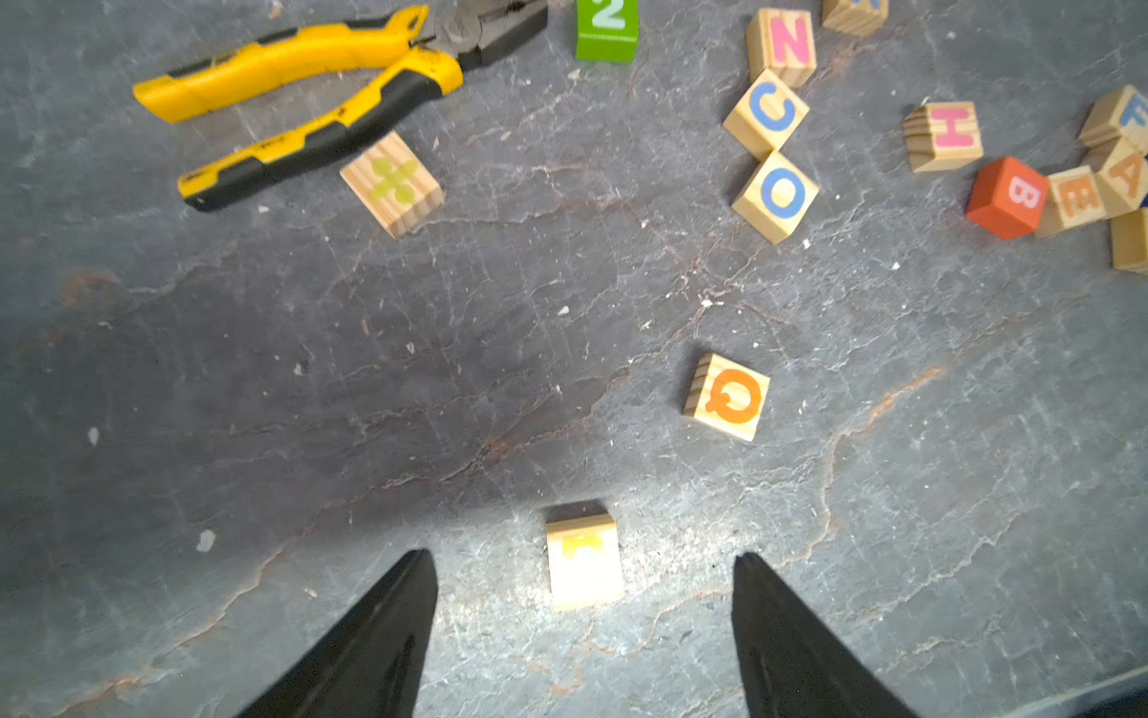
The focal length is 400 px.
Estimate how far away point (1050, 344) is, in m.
0.225
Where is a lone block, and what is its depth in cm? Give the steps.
Pixel: (584, 578)
Edges: (548, 567), (619, 558)
Span in the image = sqrt((619 - 548)^2 + (567 - 558)^2) = 72 px
True span: about 3.0 cm
Depth = focal length * true span / span in the image = 400 * 3.0 / 72 = 16.7 cm
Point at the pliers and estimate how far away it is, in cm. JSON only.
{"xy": [423, 73], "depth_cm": 17.5}
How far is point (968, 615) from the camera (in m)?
0.202
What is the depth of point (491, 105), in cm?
19.5
